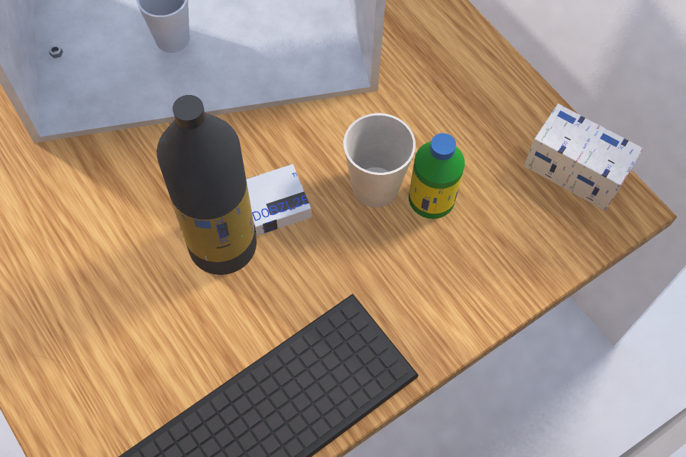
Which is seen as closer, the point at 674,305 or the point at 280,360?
the point at 280,360

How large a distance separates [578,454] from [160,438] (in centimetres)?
114.6

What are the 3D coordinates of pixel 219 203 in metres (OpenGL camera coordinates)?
(-0.133, 0.027, -0.966)

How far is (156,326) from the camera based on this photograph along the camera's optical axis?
109.9cm

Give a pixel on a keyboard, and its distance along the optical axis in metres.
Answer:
(291, 393), 1.047 metres

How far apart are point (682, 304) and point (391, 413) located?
122.6 cm

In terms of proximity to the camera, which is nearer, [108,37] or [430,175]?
[430,175]

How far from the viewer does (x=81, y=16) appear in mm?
1295

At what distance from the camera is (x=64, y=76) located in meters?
1.248

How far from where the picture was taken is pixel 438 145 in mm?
1060

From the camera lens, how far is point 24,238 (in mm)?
1150

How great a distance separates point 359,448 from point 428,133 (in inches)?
35.27

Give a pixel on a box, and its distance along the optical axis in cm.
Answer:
(277,200), 114.8 cm

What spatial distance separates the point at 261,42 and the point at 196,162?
42.4cm

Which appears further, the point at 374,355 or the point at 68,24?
the point at 68,24

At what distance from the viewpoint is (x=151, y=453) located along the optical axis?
3.327 feet

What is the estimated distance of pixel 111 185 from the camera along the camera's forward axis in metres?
1.186

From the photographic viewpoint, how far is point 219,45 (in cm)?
127.5

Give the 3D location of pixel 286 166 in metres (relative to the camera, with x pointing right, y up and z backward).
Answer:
(-0.074, 0.081, -1.170)
